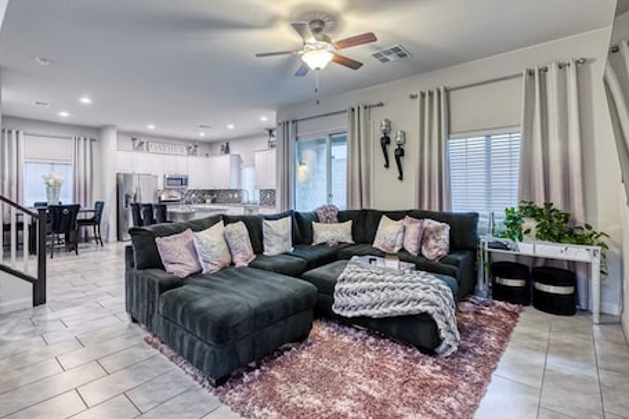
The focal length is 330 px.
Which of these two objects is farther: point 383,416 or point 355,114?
point 355,114

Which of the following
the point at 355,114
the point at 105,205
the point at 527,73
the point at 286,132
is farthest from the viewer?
the point at 105,205

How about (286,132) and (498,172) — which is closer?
(498,172)

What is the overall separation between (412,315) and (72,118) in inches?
304

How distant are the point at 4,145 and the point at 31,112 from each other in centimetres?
98

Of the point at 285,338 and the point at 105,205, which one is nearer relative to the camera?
the point at 285,338

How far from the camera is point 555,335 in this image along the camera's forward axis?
9.64ft

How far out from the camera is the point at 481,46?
12.1ft

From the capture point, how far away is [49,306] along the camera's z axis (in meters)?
3.60

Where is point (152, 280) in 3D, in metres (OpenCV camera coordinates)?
(-1.32, 0.56, 2.72)

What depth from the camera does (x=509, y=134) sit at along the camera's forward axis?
4.01 metres

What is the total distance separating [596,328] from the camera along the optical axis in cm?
307

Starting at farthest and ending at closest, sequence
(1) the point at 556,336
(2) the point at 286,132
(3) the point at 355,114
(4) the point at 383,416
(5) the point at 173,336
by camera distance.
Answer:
1. (2) the point at 286,132
2. (3) the point at 355,114
3. (1) the point at 556,336
4. (5) the point at 173,336
5. (4) the point at 383,416

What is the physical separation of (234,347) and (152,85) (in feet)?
13.6

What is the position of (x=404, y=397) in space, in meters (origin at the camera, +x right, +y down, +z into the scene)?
(0.53, 1.12, 2.07)

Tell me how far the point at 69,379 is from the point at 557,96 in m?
5.01

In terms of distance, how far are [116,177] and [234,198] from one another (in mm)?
2896

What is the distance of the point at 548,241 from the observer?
137 inches

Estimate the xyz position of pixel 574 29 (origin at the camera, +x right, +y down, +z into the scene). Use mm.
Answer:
(2607, -1816, 3348)

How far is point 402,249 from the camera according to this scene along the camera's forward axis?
13.6ft

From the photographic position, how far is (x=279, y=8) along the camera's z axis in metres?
2.77

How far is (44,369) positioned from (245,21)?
3.16 metres

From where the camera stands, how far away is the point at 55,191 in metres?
7.28
